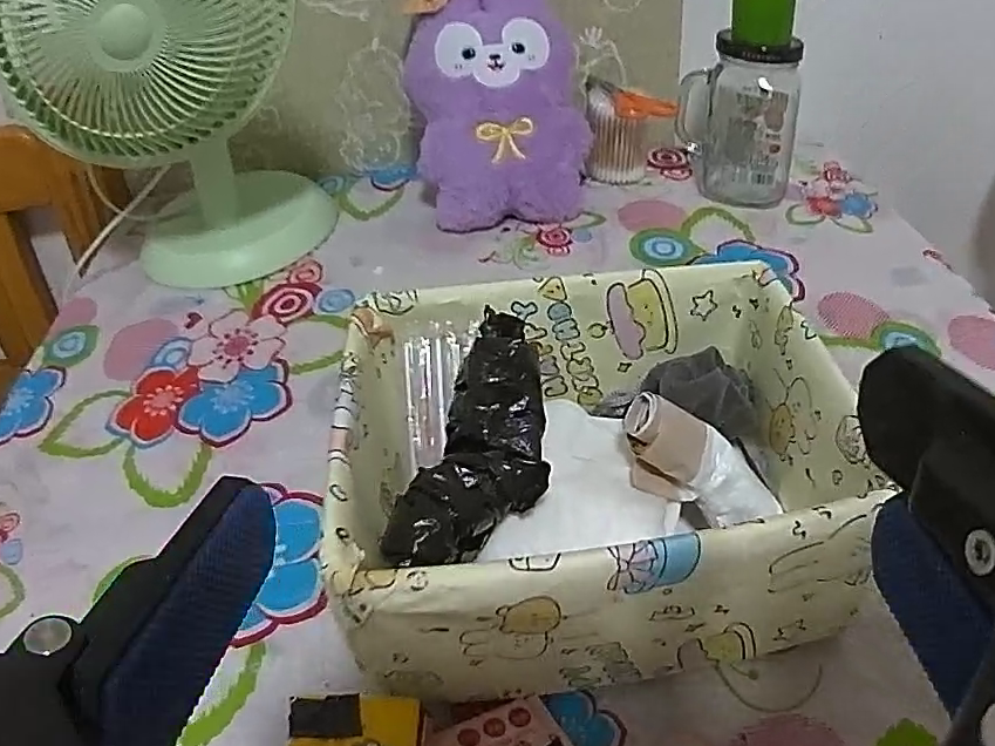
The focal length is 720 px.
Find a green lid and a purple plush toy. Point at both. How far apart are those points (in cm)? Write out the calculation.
Green lid: pixel (760, 6), depth: about 51.7 cm
Purple plush toy: pixel (486, 63), depth: about 54.0 cm
Gap in the image plane: about 21.6 cm
Depth gap = 54.0 - 51.7 = 2.3 cm
Total distance = sqrt(gap in the image plane^2 + depth gap^2) = sqrt(21.6^2 + 2.3^2) = 21.7 cm
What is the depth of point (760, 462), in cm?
33.0
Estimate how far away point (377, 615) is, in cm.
19.0
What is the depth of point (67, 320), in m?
0.456
